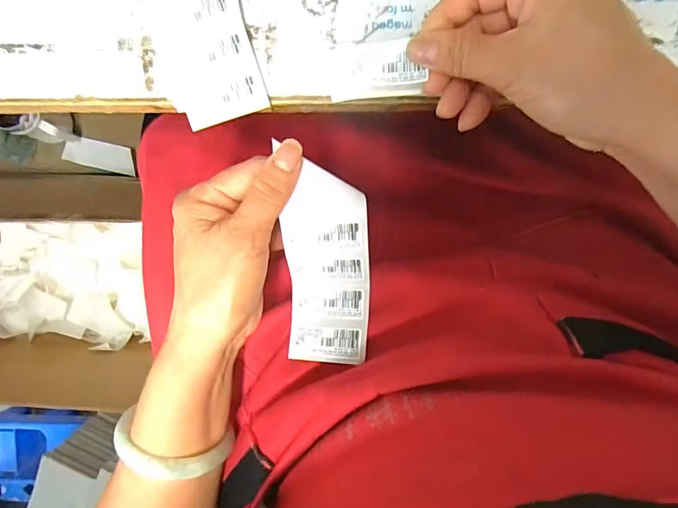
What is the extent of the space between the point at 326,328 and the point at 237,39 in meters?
0.19

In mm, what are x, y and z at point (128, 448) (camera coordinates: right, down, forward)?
(-120, 111, 247)

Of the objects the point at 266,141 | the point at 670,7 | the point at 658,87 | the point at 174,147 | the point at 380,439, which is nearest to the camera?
the point at 658,87

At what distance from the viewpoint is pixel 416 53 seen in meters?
0.25

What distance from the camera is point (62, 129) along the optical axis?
2.615 feet

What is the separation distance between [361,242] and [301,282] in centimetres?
5.3

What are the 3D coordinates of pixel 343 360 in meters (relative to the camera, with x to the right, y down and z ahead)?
(0.003, 0.067, 0.279)

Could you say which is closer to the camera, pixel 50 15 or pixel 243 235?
pixel 243 235

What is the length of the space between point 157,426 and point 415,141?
31.2 centimetres

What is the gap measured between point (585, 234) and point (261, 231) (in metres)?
0.24

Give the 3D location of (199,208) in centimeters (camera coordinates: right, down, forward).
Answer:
(-7.8, -2.5, 24.2)

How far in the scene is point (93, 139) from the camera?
845mm

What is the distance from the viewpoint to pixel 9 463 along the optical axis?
3.071 feet

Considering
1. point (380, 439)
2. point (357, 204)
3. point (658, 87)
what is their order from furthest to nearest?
point (357, 204) > point (380, 439) > point (658, 87)

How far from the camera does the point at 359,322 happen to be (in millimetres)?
284

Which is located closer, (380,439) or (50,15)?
(380,439)

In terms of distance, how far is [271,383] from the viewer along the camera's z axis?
0.974 ft

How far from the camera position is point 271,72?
283 millimetres

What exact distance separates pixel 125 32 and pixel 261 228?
164 millimetres

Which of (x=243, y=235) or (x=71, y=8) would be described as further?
(x=71, y=8)

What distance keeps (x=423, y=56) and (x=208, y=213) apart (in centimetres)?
14.7

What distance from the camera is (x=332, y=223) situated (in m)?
0.26

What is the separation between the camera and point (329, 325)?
0.29 m
